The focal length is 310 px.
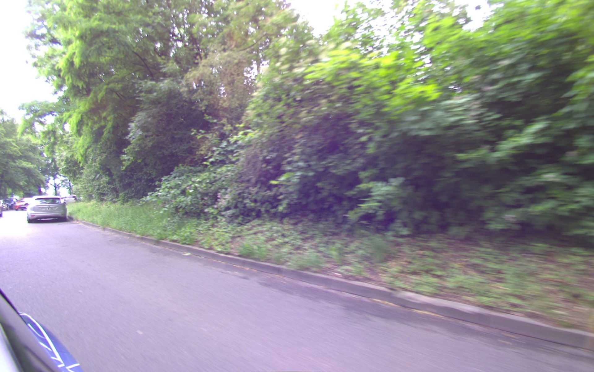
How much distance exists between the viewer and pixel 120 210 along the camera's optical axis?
13.6 meters

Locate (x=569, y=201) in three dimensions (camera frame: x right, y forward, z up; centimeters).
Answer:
(353, 394, -20)

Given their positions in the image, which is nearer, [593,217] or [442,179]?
[593,217]

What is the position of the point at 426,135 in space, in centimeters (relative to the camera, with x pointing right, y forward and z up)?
(222, 511, 79)

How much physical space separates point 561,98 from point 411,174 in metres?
2.71

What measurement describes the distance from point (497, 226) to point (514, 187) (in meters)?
0.69

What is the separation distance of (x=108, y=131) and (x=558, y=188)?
15.5 m

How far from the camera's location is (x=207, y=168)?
37.1 ft

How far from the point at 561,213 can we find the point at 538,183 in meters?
0.70

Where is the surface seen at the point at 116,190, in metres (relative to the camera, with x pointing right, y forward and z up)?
(-10.85, 19.03, -0.33)

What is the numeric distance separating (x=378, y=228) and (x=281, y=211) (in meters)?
2.54

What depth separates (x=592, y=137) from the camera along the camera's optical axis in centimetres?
402

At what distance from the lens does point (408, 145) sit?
523 centimetres

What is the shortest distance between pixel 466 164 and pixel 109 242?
956 centimetres

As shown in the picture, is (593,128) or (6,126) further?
(6,126)

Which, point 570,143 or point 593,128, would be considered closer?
point 593,128

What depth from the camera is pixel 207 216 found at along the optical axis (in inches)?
359

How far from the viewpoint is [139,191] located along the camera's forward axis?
16.9 meters

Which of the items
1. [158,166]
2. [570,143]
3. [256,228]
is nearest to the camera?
[570,143]

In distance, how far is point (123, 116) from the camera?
54.9 ft

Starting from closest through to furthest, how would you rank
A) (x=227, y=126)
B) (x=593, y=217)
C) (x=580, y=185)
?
(x=593, y=217)
(x=580, y=185)
(x=227, y=126)

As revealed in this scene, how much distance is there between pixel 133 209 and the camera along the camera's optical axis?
13.5 m

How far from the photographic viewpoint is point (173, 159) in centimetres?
1299
